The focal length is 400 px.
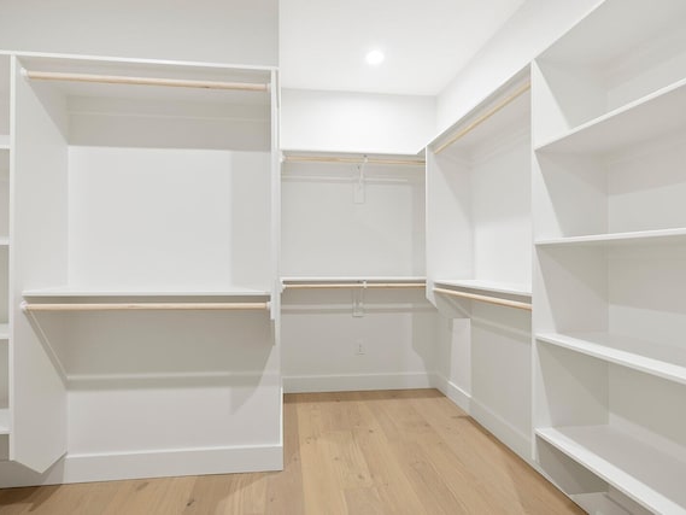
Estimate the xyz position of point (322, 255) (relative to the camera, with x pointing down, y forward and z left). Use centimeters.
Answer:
(-2, 336, 17)

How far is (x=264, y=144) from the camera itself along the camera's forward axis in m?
2.14

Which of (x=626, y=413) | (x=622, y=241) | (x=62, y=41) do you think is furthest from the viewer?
(x=62, y=41)

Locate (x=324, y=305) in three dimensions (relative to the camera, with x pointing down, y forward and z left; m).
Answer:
(0.41, 3.35, 0.15)

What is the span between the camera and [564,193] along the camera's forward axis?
158cm

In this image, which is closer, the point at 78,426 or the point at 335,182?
the point at 78,426

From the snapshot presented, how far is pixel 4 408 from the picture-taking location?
1.87m

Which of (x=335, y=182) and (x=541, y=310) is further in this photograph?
(x=335, y=182)

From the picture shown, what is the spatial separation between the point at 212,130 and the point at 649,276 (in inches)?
81.6

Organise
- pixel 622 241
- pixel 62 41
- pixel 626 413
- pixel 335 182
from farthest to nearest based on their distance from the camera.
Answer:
pixel 335 182 → pixel 62 41 → pixel 626 413 → pixel 622 241

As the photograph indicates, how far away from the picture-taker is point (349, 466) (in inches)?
84.4

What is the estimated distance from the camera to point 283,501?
1824mm

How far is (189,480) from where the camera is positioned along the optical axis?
1.99 meters

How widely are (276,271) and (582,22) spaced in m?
1.50

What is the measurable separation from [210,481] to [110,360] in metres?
0.80

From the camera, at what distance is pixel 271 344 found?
6.89 feet

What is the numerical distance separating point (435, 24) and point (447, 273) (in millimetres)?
1627

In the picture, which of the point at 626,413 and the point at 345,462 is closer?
the point at 626,413

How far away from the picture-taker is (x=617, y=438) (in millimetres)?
1512

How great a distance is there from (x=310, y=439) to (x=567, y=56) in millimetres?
2359

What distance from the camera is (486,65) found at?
8.98 feet

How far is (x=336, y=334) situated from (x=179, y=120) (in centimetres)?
205

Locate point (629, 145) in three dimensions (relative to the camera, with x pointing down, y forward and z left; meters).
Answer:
(-0.42, 1.50, -1.08)
